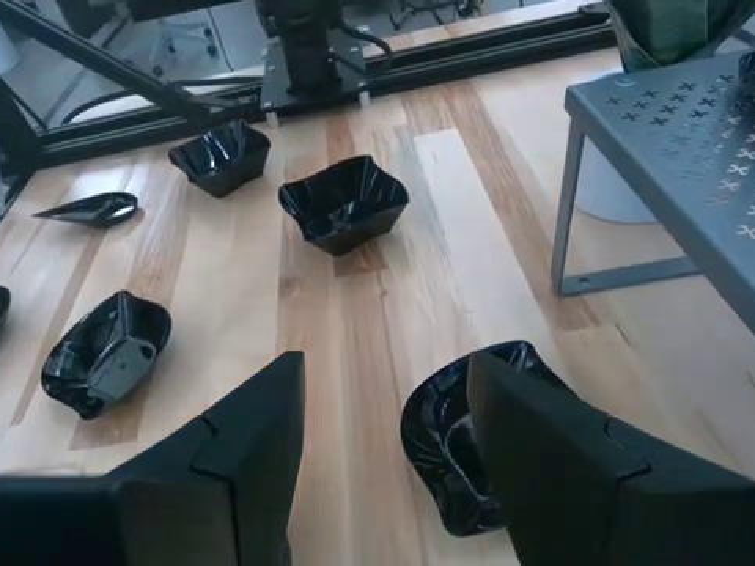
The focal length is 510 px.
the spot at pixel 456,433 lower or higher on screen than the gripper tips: lower
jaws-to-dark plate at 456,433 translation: 4.8 cm to the right, 10.6 cm down, 12.5 cm forward
